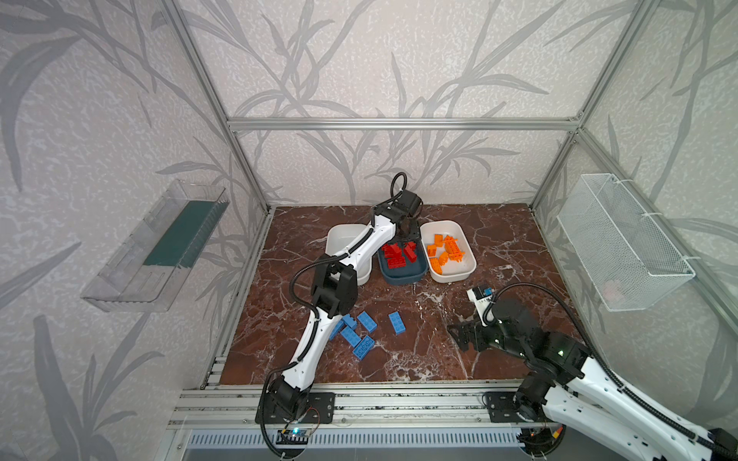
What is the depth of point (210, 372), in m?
0.833
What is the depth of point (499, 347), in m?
0.625
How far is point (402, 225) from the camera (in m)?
0.739
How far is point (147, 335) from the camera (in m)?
0.673
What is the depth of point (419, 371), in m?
0.813
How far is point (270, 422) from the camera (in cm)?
72.6
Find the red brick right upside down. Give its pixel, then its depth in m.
(394, 262), 1.021 m
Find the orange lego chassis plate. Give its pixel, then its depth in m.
(452, 248), 1.035 m
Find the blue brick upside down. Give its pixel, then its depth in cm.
(362, 349), 83.5 cm
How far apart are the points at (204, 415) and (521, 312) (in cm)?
83.4
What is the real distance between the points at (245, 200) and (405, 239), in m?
0.679
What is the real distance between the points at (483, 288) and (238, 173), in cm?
95.8
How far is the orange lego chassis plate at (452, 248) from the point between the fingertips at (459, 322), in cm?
33.4
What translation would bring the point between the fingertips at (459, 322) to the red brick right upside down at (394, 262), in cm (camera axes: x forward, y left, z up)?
26.3, 16.8, 13.1
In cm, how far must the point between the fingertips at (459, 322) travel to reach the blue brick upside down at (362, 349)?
29.7
